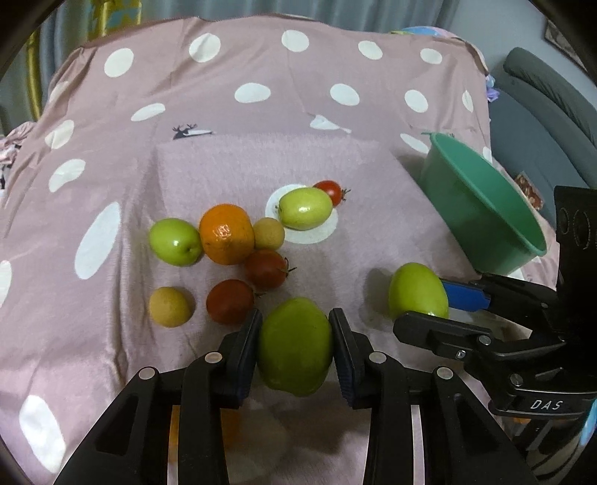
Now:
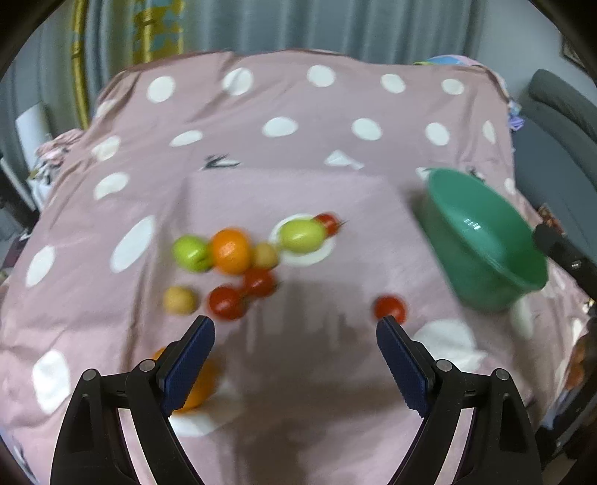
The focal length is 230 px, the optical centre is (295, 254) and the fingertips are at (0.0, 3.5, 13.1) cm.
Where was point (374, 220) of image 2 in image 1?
[378, 187]
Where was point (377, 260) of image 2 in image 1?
[391, 231]
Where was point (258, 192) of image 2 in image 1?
[242, 160]
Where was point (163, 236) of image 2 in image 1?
[134, 224]
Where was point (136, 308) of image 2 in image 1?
[117, 326]
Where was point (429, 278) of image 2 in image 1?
[448, 248]
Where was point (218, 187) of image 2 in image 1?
[194, 157]
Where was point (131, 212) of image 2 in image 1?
[92, 201]
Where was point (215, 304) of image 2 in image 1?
[218, 304]
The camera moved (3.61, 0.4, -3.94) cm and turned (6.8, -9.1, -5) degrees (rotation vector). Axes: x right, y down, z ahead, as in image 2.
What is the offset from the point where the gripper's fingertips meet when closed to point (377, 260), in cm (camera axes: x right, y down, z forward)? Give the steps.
Same point in image 1: (391, 231)
Lens distortion: small
With the camera's turn undone = (391, 231) rotated by (-6.8, 9.1, 5) degrees = (438, 268)
Shift in x = 438 - 377 = 61 px
Pixels from centre = 438 - 295 = 143 px
Depth = (focal length × move right - pixels from centre × move ahead) / shift = (230 × 3.61 - 143 × (-3.94)) / 61 = (830.3 - (-563.42)) / 61 = 1393.72 / 61 = 22.8 cm
Right of the camera ≈ 8.4 cm
Down from the camera ≈ 0.6 cm
From the fingertips = (right, down, depth) - fingertips = (8.4, 0.6, 22.8) - (0.0, 3.5, 13.1) = (8.4, -2.9, 9.7) cm
Between the fingers? no
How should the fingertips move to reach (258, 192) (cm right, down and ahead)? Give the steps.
Same point in image 1: (242, 160)
Lens distortion: small
With the camera's turn undone = (242, 160) rotated by (-6.8, 9.1, 5) degrees = (287, 190)
Shift in x = 287 - 258 = 29 px
Pixels from centre = 287 - 295 = -8 px
Depth = (focal length × move right - pixels from centre × move ahead) / shift = (230 × 3.61 - (-8) × (-3.94)) / 29 = (830.3 - 31.52) / 29 = 798.78 / 29 = 27.5 cm
Right of the camera ≈ -4.7 cm
Down from the camera ≈ -7.7 cm
From the fingertips = (right, down, depth) - fingertips = (-4.7, -7.7, 27.5) - (0.0, 3.5, 13.1) = (-4.7, -11.2, 14.4) cm
Between the fingers? no
